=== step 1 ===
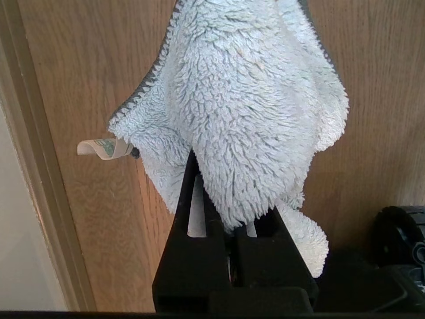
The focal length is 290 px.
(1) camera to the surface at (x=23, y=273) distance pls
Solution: 42.4 cm
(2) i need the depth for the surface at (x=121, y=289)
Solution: 60.7 cm
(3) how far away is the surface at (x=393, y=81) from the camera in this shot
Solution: 44.7 cm
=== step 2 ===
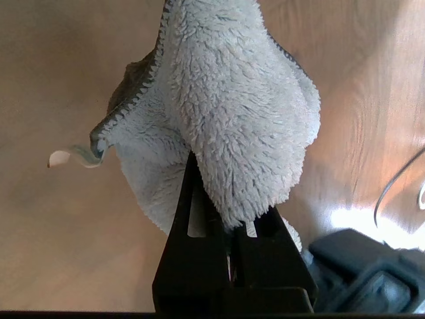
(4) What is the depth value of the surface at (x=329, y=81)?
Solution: 48.4 cm
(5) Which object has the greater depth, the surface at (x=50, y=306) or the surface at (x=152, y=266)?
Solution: the surface at (x=152, y=266)
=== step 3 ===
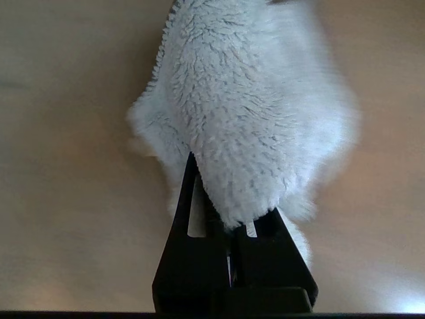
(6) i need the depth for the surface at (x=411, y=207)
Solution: 23.2 cm
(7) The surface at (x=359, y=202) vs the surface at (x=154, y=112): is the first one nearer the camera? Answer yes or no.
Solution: no
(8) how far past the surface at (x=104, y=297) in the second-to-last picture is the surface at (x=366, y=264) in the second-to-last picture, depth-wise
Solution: 10.8 cm
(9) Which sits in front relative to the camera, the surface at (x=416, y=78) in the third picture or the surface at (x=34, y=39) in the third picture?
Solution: the surface at (x=34, y=39) in the third picture
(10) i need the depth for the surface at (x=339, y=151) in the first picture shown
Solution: 48.2 cm
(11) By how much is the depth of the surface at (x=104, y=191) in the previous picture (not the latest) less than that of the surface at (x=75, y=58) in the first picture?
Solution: 7.9 cm
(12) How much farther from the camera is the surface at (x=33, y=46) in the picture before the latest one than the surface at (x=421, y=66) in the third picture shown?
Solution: 5.1 cm
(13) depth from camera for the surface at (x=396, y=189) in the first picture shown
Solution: 50.9 cm
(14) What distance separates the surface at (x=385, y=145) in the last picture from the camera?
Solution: 21.6 cm
